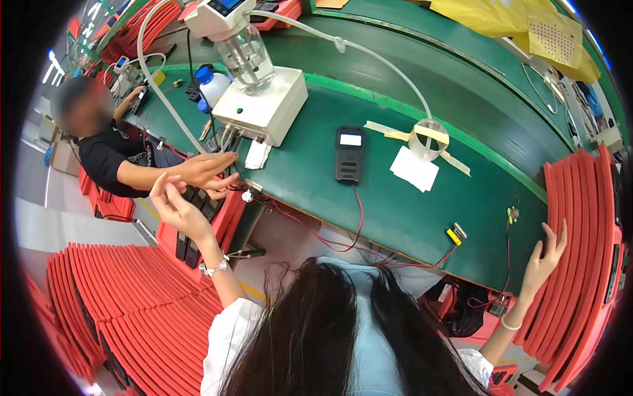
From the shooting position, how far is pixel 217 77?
14.09 inches

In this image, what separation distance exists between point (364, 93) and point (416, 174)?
0.232 metres

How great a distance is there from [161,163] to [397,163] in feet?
3.081

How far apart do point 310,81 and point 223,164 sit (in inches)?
11.96

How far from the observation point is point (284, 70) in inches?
14.66

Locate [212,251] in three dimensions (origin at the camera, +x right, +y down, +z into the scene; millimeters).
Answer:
(-181, 87, 278)

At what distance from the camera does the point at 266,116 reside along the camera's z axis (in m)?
0.349

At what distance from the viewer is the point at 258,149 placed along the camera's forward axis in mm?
438

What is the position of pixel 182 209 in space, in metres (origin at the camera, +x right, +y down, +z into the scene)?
(-0.204, 0.018, 0.234)

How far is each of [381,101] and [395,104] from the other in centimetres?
3.6

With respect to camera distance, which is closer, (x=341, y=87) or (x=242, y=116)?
(x=242, y=116)

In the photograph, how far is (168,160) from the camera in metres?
0.692

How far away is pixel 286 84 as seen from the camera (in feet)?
1.182

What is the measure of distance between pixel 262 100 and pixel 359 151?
22.4 cm

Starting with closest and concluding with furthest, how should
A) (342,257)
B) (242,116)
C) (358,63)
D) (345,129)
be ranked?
(242,116), (345,129), (342,257), (358,63)

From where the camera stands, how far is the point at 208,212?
60.4 cm

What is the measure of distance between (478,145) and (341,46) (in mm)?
402

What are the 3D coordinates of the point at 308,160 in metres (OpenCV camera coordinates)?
(-0.038, -0.078, 0.435)

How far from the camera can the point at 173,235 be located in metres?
0.582

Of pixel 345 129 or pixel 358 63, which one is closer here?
pixel 345 129

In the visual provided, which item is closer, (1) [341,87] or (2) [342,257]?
(1) [341,87]

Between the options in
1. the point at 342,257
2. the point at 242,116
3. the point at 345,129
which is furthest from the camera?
the point at 342,257

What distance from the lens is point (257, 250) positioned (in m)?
1.045
